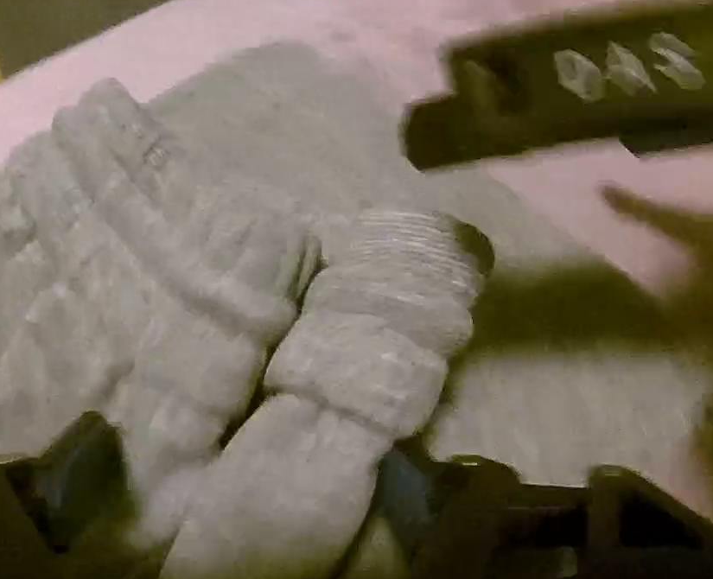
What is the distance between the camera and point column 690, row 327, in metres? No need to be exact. 0.22 metres
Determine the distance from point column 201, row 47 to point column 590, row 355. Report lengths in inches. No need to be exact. 13 inches
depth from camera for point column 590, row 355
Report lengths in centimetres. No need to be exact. 20 centimetres
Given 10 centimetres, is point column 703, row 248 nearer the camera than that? no
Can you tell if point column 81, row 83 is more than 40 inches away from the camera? no
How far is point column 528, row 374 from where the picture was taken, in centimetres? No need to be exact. 20 centimetres
